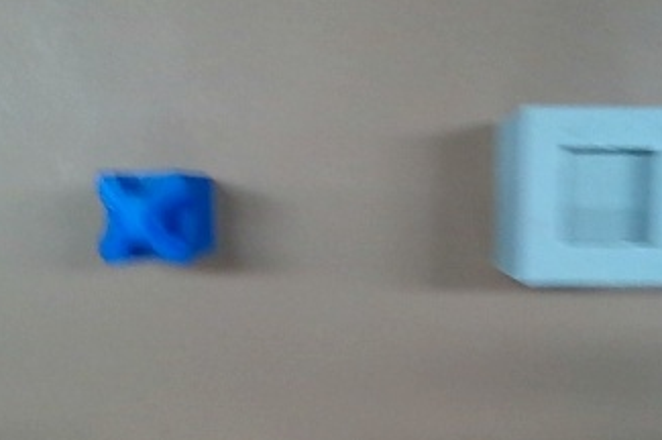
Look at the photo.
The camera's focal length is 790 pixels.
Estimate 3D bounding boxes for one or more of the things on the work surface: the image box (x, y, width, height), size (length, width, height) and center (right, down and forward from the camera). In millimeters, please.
blue plastic cube: [96, 171, 120, 94], [51, 44, 86], [-91, -2, 435] mm

